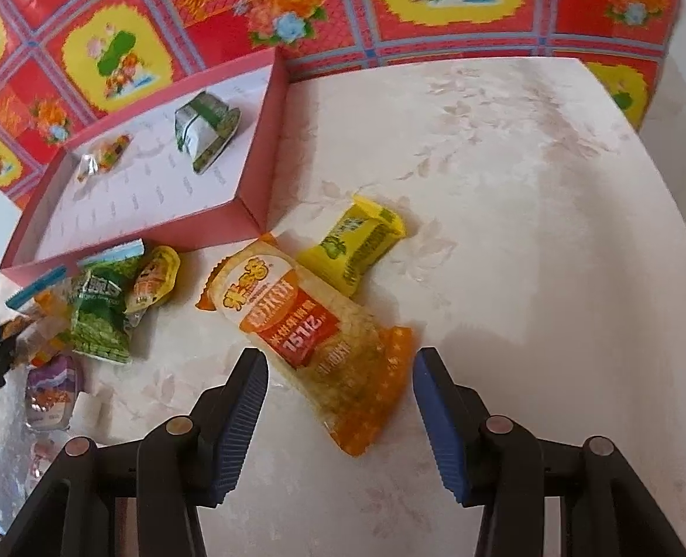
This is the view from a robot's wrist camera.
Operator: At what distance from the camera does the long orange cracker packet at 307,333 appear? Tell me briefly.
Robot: 13.5 cm from the camera.
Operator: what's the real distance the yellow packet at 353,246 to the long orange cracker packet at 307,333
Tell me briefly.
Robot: Roughly 4.3 cm.
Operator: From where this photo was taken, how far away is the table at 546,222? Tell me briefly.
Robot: It's about 14.8 cm away.
